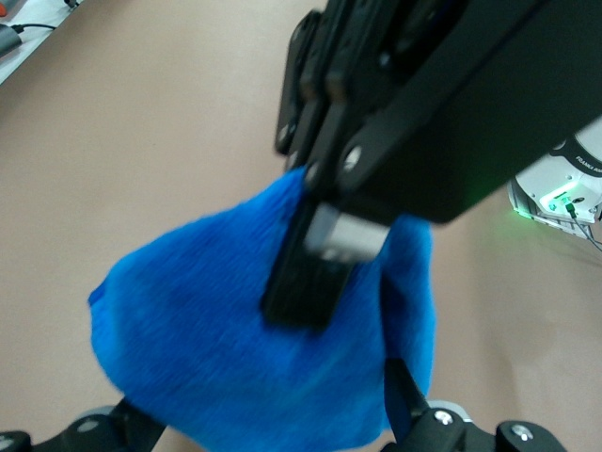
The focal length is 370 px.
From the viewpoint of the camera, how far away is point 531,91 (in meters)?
0.060

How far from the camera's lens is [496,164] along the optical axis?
0.071 metres

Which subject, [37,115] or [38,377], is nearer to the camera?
[38,377]

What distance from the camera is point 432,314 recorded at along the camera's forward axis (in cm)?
13.2

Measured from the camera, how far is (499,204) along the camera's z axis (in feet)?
2.609

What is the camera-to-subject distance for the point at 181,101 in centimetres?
63.7

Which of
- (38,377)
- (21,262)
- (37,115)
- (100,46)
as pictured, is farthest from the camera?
(100,46)

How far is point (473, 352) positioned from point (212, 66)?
69.6cm

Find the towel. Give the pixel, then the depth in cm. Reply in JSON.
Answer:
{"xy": [207, 358], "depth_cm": 10.4}

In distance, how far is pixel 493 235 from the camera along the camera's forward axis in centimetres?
73.7

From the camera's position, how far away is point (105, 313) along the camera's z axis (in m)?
0.105

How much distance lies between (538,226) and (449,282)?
329mm

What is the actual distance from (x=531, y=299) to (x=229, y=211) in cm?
75.1

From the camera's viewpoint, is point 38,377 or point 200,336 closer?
point 200,336

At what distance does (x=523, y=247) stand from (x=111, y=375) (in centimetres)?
82.5

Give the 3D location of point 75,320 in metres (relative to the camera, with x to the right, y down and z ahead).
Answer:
(-0.266, 0.106, 0.422)

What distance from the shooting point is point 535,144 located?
0.221 ft

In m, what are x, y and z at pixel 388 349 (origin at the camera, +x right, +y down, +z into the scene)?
(0.031, 0.044, 0.135)
